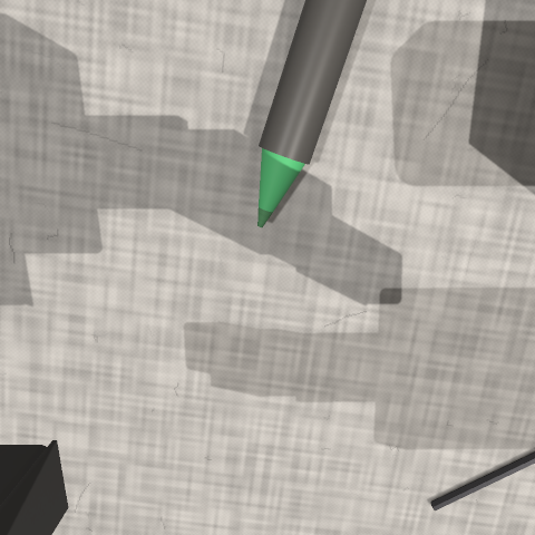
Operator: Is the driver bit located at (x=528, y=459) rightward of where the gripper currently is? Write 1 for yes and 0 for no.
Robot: 1
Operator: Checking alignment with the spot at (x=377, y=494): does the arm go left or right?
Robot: Right
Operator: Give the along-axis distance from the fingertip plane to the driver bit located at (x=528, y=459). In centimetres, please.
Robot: 6.8 centimetres
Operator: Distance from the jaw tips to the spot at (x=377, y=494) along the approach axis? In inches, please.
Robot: 2.8 inches
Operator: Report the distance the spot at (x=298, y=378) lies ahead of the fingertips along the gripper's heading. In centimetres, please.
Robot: 7.3 centimetres
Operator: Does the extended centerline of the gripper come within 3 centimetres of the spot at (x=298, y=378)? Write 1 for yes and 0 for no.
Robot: 1
